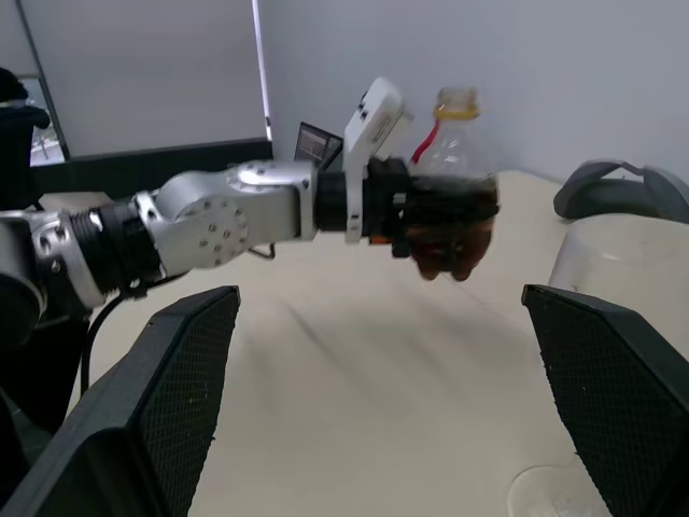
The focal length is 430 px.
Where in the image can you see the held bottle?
(452,162)

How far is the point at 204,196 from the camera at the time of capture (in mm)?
281

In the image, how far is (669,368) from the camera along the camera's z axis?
6.4cm

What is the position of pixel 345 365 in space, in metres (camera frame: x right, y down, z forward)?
(0.006, 0.096, 0.383)

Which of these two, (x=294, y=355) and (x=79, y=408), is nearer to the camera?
(x=79, y=408)

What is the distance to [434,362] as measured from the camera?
0.381m

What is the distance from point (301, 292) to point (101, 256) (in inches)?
9.86

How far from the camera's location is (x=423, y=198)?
0.994 feet

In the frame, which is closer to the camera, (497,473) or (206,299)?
(206,299)

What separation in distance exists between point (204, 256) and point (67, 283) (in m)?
0.086

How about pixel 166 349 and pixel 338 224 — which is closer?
pixel 166 349

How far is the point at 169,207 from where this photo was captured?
28.4cm

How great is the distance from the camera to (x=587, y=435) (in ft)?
0.255

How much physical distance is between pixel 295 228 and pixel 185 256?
0.084 metres

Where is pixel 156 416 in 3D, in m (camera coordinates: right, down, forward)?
(-0.026, 0.023, 0.061)

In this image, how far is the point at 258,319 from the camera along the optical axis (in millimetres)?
454

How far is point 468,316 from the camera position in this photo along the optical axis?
0.439 m
